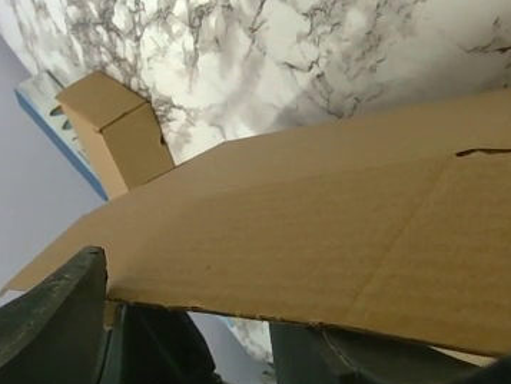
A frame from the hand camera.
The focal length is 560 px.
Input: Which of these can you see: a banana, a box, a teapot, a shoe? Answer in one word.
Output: Box
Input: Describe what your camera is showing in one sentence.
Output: A large piece of brown cardboard fills much of the view above dark gripper parts, with a smaller brown box and a blue-and-white item on a marble-patterned surface behind it.
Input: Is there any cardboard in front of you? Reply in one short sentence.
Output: Yes, there is cardboard in view.
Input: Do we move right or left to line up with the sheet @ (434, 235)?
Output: right
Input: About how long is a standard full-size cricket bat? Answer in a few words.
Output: Just under one metre
